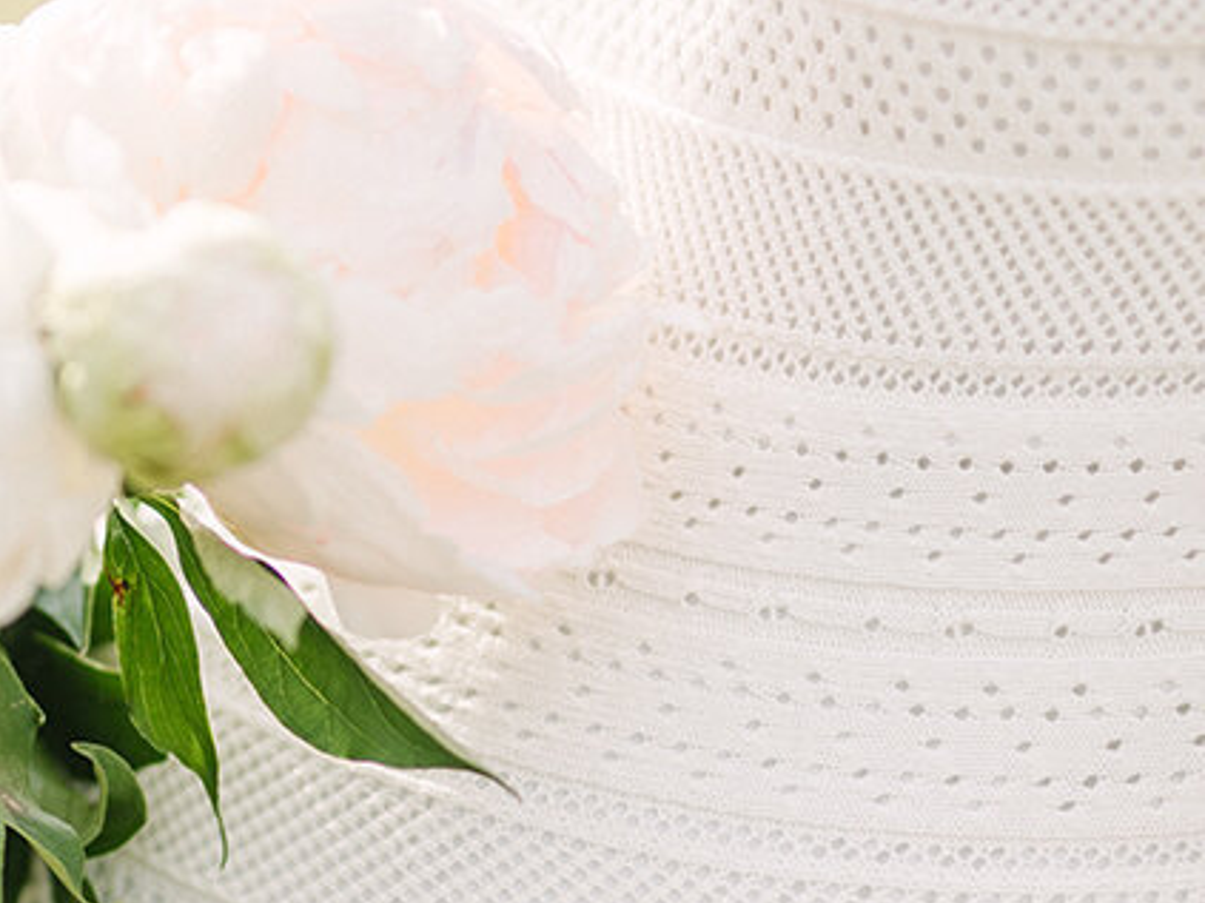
Would the unopened peony bud make it through a 89 millimeters-wide passage? -> yep
What is the depth value of the unopened peony bud, in mm? -> That's 883 millimeters.
